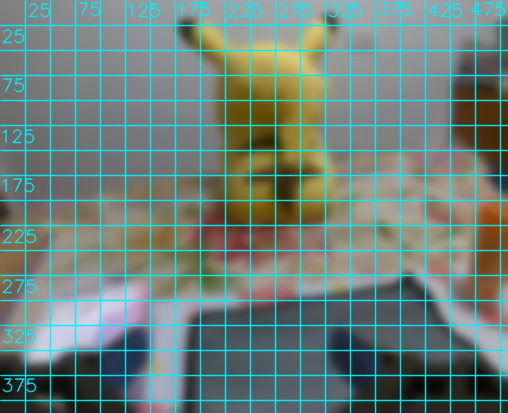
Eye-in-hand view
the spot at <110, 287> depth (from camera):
37.6cm.
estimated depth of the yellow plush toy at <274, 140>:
61.7cm.
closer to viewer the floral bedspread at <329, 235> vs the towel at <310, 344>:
The towel.
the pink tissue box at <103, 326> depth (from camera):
30.2cm.
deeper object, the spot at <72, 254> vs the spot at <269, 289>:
The spot at <72, 254>.
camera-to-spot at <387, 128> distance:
171.0cm.
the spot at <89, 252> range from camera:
61.2cm.
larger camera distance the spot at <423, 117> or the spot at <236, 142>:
The spot at <423, 117>.
